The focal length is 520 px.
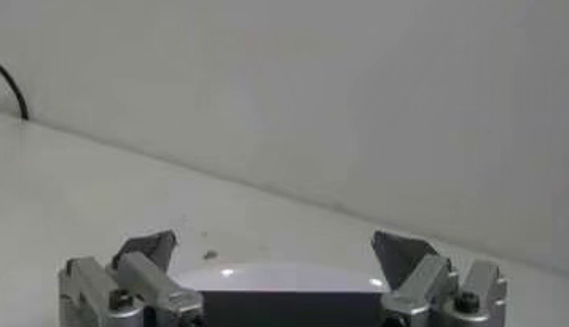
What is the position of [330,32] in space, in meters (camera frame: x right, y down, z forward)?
(0.043, -0.123, 0.485)

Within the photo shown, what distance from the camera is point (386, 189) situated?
52.0 centimetres

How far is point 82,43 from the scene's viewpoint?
1.768 ft

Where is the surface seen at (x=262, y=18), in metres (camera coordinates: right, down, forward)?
(-0.022, -0.140, 0.494)

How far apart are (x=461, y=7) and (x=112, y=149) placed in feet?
1.219

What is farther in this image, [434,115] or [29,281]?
[434,115]

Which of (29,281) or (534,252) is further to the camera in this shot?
(534,252)

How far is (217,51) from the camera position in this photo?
51.2 cm

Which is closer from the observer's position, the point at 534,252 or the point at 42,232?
the point at 42,232

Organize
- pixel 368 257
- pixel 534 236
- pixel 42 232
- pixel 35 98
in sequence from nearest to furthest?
pixel 42 232 → pixel 368 257 → pixel 534 236 → pixel 35 98

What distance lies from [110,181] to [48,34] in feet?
0.641

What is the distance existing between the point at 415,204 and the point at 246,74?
0.208m

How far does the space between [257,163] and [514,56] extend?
258 mm

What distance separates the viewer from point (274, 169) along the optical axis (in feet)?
1.757

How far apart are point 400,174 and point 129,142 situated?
0.285 m

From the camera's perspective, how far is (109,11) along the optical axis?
1.714 ft

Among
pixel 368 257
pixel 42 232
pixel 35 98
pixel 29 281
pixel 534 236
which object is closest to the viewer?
pixel 29 281

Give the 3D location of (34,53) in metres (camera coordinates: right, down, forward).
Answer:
(-0.278, -0.122, 0.554)

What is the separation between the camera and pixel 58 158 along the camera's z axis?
0.497m

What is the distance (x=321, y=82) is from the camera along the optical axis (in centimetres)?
50.1

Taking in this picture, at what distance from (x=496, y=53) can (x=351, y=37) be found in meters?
0.127

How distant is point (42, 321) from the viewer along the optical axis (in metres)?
0.293

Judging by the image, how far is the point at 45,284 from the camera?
323 millimetres
